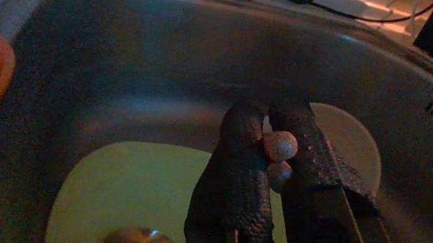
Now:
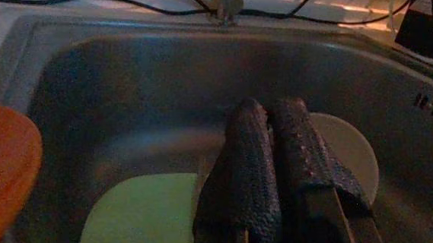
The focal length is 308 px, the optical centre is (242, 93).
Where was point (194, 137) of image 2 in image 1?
[191, 112]
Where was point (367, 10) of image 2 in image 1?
[388, 9]
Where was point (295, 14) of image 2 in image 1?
[314, 1]
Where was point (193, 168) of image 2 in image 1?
[186, 143]
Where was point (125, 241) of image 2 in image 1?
[104, 207]
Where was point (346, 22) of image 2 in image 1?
[364, 18]
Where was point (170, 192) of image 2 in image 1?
[159, 164]
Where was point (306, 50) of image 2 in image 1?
[321, 38]
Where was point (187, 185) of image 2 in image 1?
[177, 159]
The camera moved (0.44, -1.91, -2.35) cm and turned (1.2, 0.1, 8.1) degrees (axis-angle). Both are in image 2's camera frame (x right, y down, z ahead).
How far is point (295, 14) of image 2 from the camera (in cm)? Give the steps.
Same point in image 1: (314, 1)
Lens distortion: small
With the camera's turn undone = (314, 1) rotated by (-1.2, -0.1, -8.1) degrees = (300, -1)
Shift in y = -1 - 14 = -15 px
Pixels from centre = -1 - 93 = -94 px
Depth = (focal length × move down - pixels from centre × move ahead) / shift = (308 × (-1.91) - (-94) × (-2.35)) / (-15) = (-588.28 - 220.9) / (-15) = -809.18 / (-15) = 53.9 cm
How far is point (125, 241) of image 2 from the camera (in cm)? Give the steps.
Same point in image 1: (104, 207)
Lens distortion: small
With the camera's turn undone = (104, 207) rotated by (-1.2, -0.1, -8.1) degrees = (120, 233)
Shift in y = 233 - 241 = -8 px, too small to triangulate
Estimated depth ≈ 29.4 cm
